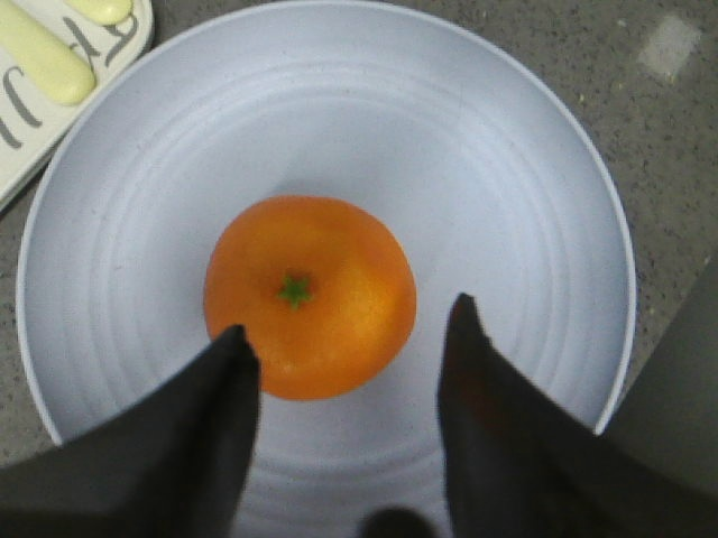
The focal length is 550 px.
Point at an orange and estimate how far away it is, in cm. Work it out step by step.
Location: (307, 271)
Edges: (235, 218), (383, 368)
Size in pixels = √((383 - 235)² + (368 - 218)²) = 211 px
True size ≈ 6.8 cm
Depth = focal length × true size / size in pixels = 550 × 6.8 / 211 = 17.7 cm
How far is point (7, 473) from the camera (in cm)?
6.6
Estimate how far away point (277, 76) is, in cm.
23.6
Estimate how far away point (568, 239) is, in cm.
22.2
